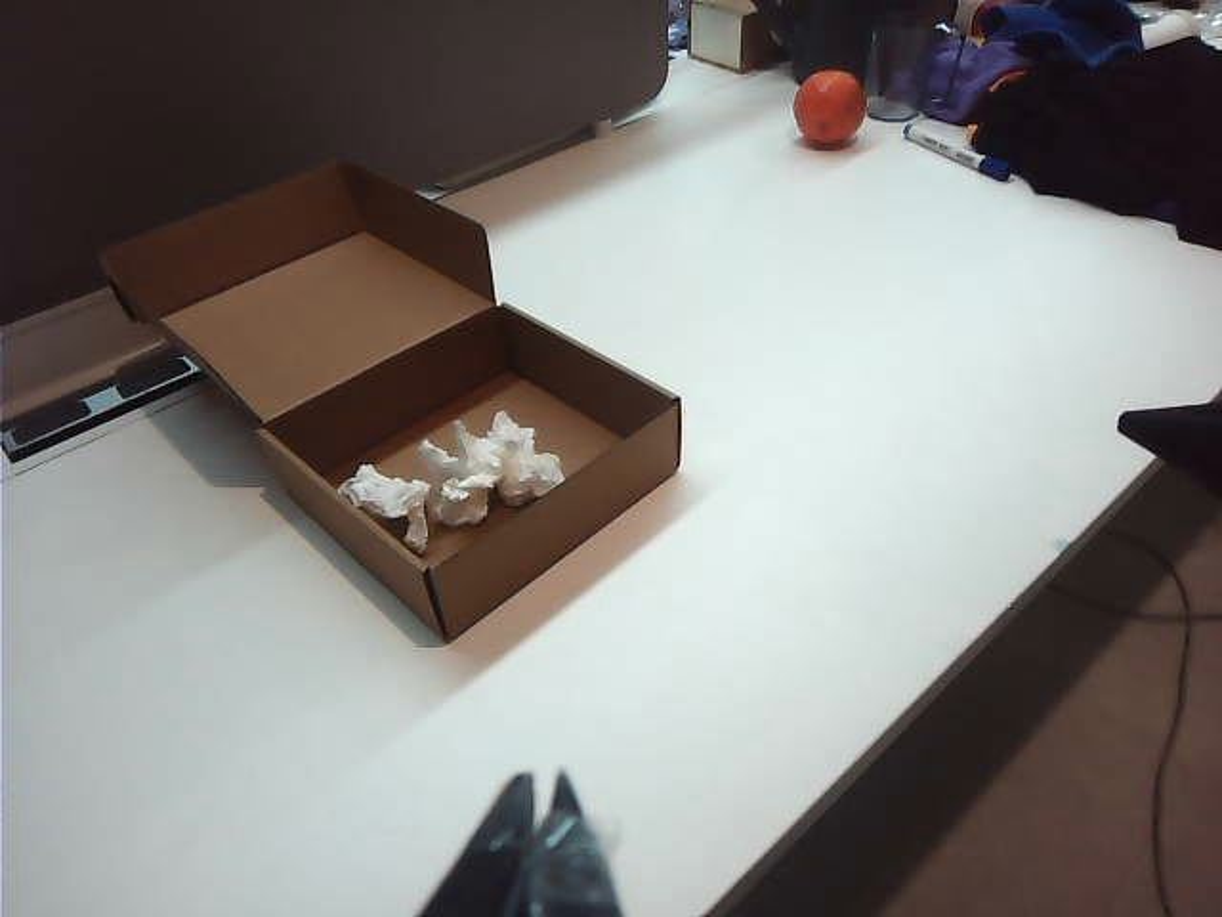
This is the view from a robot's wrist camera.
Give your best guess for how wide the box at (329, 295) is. 220mm
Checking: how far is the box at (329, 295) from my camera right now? 677mm
